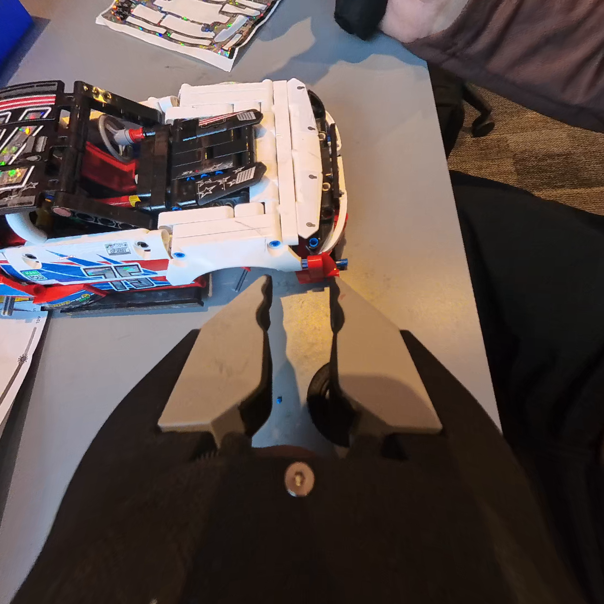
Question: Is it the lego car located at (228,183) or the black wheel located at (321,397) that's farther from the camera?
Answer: The black wheel

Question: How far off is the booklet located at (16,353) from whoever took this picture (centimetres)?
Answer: 16.9 cm

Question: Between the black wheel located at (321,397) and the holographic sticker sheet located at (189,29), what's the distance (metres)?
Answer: 0.335 m

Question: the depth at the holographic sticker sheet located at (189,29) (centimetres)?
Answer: 23.1 cm

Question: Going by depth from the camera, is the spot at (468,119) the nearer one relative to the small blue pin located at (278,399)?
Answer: No

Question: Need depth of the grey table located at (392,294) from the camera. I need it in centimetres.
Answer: 16.2 cm

